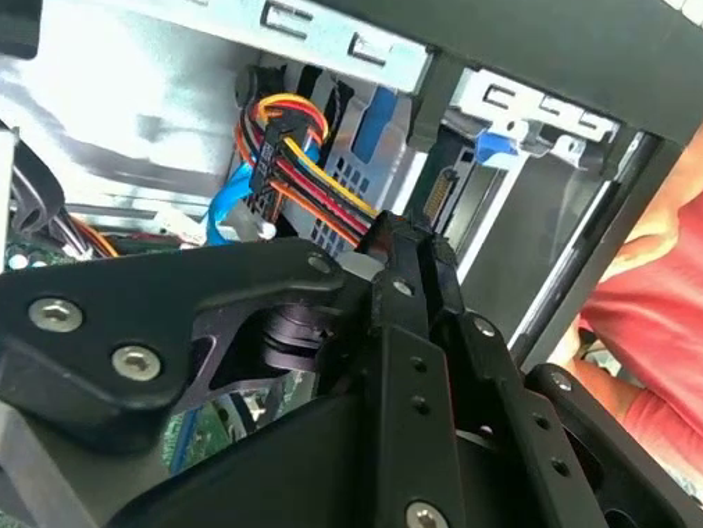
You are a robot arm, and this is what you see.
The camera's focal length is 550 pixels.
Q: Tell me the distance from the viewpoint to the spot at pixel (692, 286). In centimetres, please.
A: 67.3 cm.
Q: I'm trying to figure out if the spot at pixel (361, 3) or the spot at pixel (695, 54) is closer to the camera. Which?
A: The spot at pixel (361, 3).
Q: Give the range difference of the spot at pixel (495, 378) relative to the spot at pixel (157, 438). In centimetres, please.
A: 3.1 cm.
